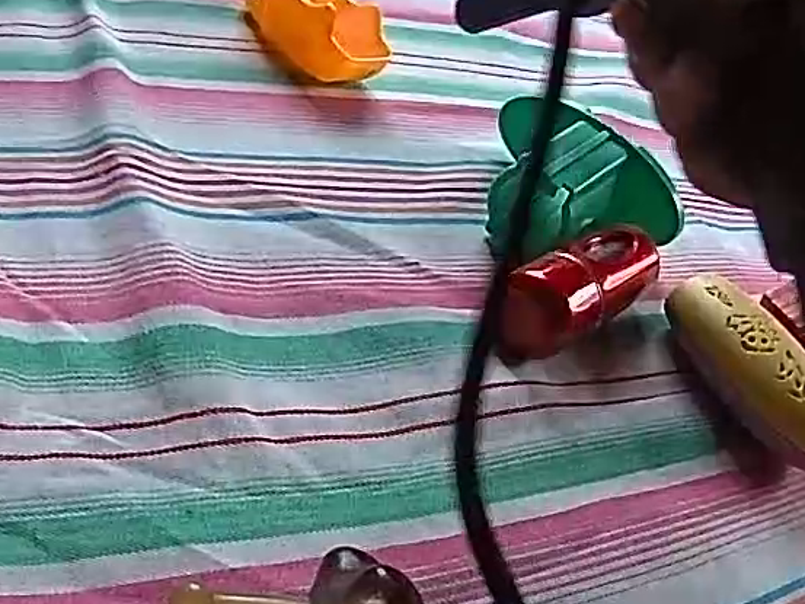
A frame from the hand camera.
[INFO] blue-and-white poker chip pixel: no blue-and-white poker chip visible
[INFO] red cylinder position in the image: (584, 291)
